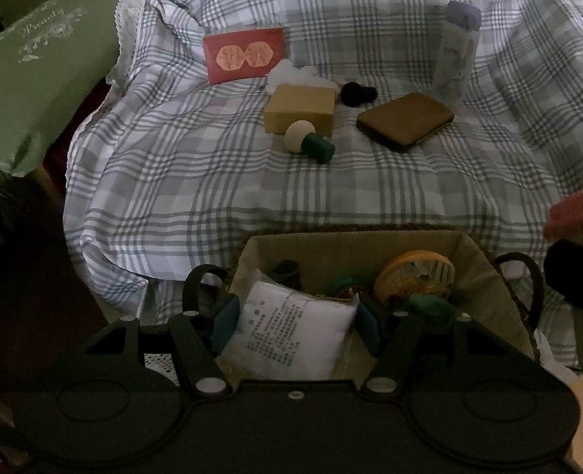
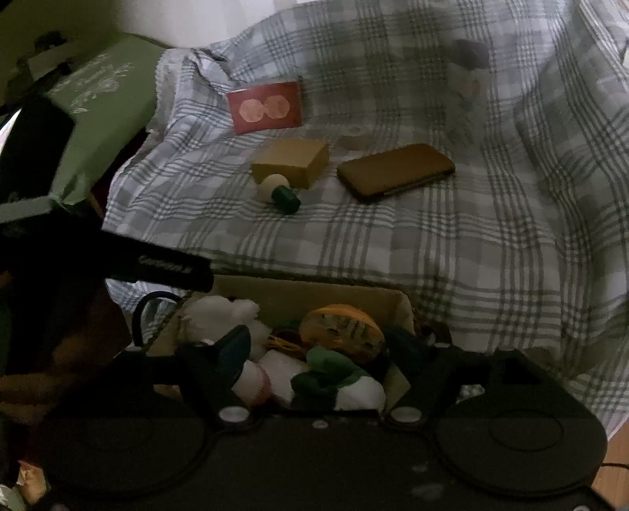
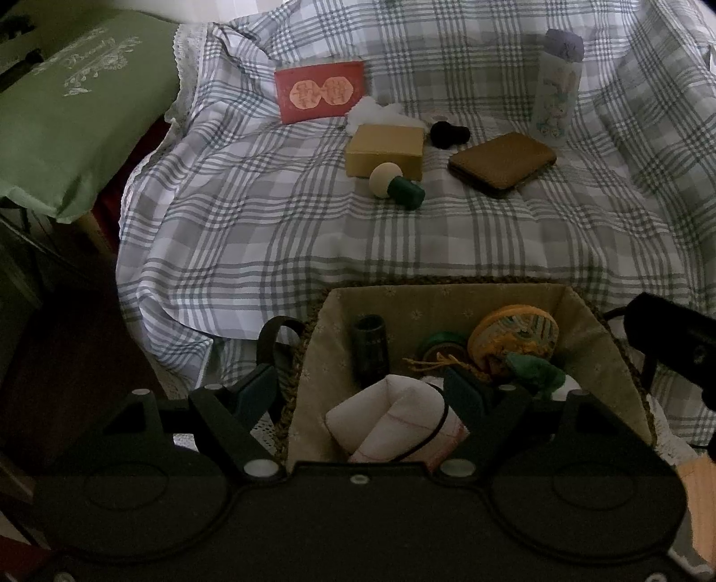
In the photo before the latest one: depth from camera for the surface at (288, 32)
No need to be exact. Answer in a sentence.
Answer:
It's roughly 45 cm from the lens.
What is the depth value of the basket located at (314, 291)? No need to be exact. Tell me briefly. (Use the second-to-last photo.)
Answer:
Close to 29 cm.
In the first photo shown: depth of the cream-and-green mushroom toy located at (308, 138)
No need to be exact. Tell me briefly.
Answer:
Looks like 30 cm.
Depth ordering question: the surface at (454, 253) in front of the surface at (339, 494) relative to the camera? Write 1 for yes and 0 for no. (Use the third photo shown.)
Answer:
0
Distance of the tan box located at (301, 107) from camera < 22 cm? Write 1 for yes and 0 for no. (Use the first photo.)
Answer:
0
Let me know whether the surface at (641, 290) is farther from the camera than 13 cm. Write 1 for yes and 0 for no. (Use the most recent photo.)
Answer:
1
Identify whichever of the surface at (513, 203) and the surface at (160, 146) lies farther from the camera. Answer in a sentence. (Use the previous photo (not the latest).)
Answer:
That's the surface at (160, 146).
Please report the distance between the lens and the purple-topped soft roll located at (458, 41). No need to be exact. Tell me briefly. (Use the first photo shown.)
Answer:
Approximately 31 cm.
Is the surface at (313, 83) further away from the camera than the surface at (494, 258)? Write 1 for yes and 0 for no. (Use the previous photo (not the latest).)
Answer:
1
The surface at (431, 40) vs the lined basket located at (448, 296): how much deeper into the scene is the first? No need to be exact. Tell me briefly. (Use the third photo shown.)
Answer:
Around 15 cm deeper.
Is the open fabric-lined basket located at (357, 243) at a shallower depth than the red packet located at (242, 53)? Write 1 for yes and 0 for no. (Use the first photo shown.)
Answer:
1
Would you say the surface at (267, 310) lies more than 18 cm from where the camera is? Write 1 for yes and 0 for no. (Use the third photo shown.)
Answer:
1
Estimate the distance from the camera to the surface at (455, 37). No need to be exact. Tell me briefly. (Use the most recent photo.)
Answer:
Around 41 cm.
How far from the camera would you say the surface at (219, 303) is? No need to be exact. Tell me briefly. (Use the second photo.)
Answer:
About 27 cm.
